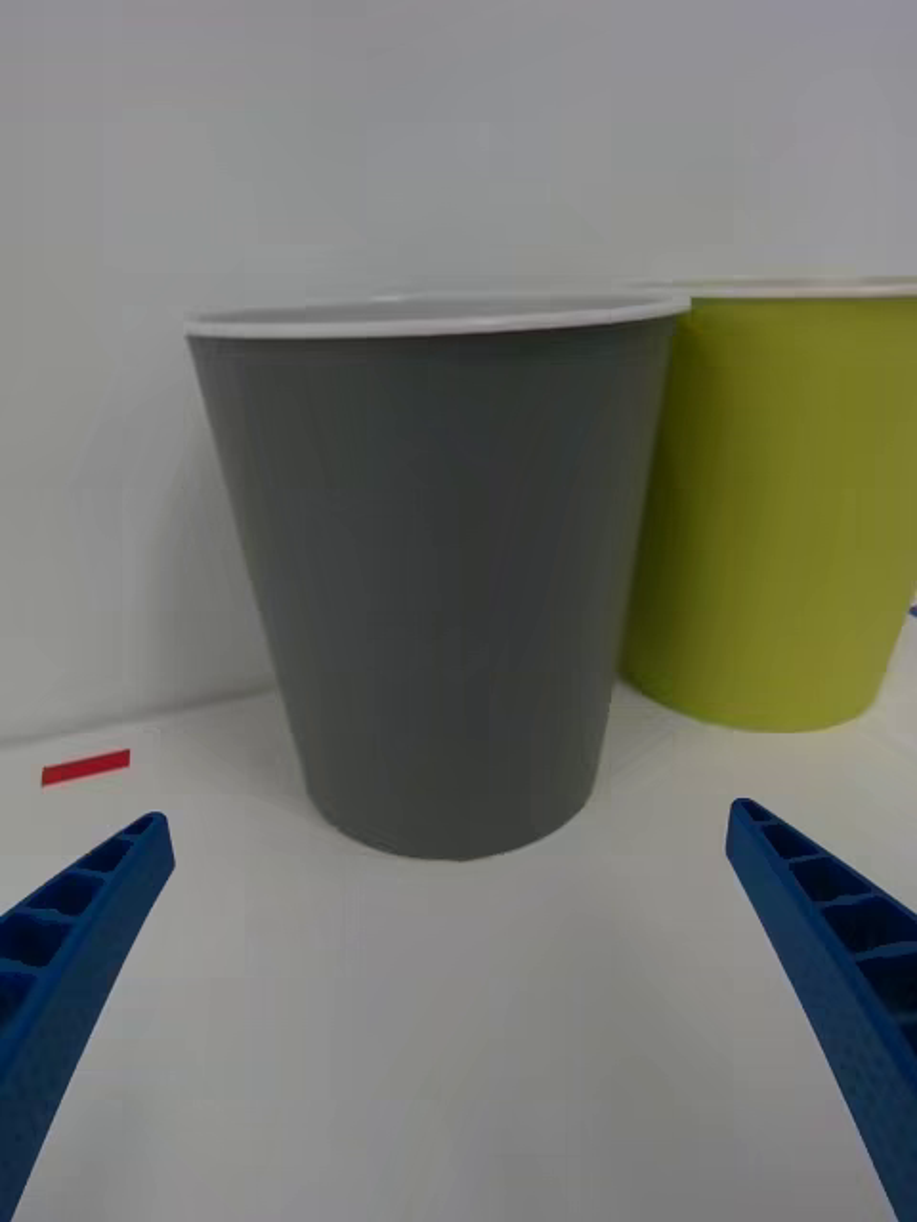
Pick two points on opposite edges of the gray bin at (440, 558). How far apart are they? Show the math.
Physical size ≈ 29.0 cm
Opposite edges: (436, 305), (445, 855)
Size in the image = √((445 - 436)² + (855 - 305)²) = 550 px
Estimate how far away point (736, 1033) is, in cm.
25.6
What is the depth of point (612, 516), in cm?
28.8
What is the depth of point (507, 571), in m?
0.27
